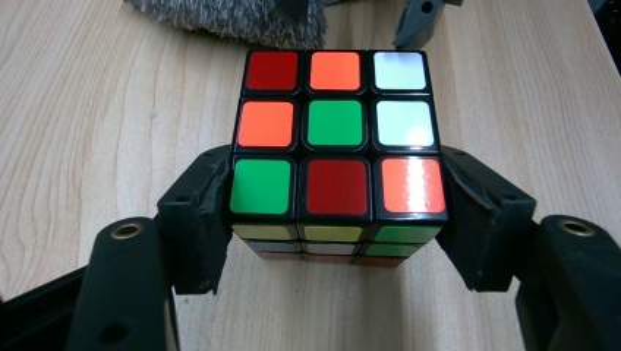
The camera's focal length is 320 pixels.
Query: Taking depth into account, what's the distance between the cube at x=336, y=132 and the spot at pixel x=199, y=108 in centimeters?
Result: ~10.6 centimetres
Query: Quick check: how far is the spot at pixel x=296, y=278 from the spot at pixel x=567, y=46 in centimeters?
Result: ~18.8 centimetres
Query: In this picture, how far from the camera is the spot at pixel x=68, y=198 in centimeters?
Result: ~14.2 centimetres
Query: What's the as-the-crow-flies distance from the spot at pixel x=125, y=182 to the spot at pixel x=116, y=233 in centimeters?
Result: ~9.7 centimetres
Query: From the camera, how far is the cube at x=336, y=132 in centimeters?
Result: ~7.7 centimetres
